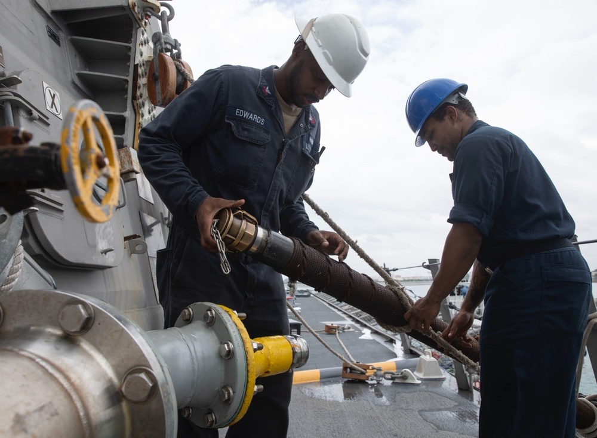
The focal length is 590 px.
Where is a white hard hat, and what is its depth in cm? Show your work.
Location: (337, 47)
Opposite edges: (319, 17), (351, 94)
Span in pixels = √((351 - 319)² + (94 - 17)²) = 83 px
Physical span ≈ 30.9 cm
Distance = focal length × physical span / span in pixels = 590 × 30.9 / 83 = 219.7 cm
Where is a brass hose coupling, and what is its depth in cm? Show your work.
Location: (253, 238)
Opposite edges: (215, 216), (289, 259)
Span in pixels = √((289 - 215)² + (259 - 216)²) = 86 px
Physical span ≈ 26.2 cm
Distance = focal length × physical span / span in pixels = 590 × 26.2 / 86 = 179.7 cm
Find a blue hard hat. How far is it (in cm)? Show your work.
Location: (430, 101)
Opposite edges: (408, 123), (455, 80)
Span in pixels = √((455 - 408)² + (123 - 80)²) = 64 px
Physical span ≈ 25.5 cm
Distance = focal length × physical span / span in pixels = 590 × 25.5 / 64 = 235.1 cm
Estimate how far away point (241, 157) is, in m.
2.033
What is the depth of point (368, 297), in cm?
212.9
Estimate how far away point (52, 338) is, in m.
1.124
